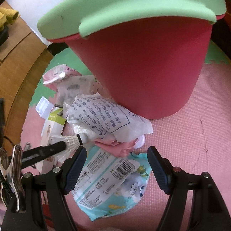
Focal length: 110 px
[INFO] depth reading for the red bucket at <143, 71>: 3.7 inches.
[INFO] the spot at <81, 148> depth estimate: 4.2 inches.
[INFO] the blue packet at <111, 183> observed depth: 6.6 inches.
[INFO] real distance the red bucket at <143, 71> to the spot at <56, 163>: 13.7 inches.
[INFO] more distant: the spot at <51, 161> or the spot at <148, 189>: The spot at <51, 161>.
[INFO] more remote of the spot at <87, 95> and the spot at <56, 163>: The spot at <56, 163>.
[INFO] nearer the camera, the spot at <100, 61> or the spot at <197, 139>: The spot at <100, 61>.
